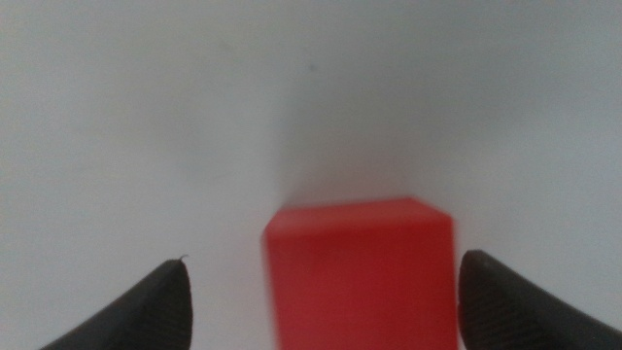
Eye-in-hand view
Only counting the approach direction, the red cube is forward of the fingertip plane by 2 cm.
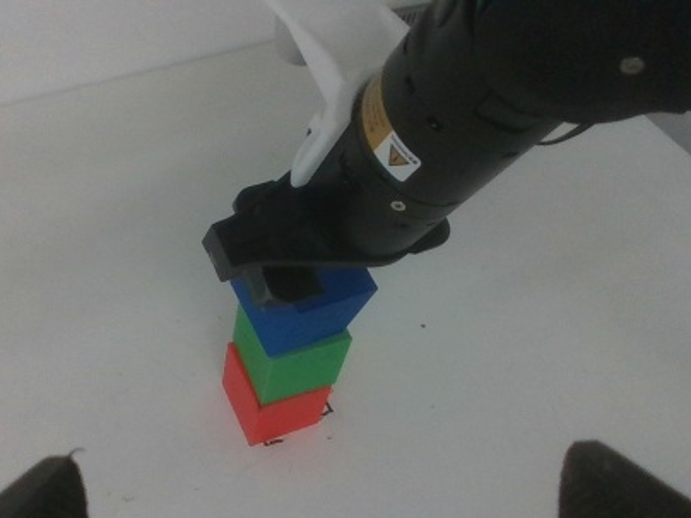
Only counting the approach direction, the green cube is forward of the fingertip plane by 29 cm.
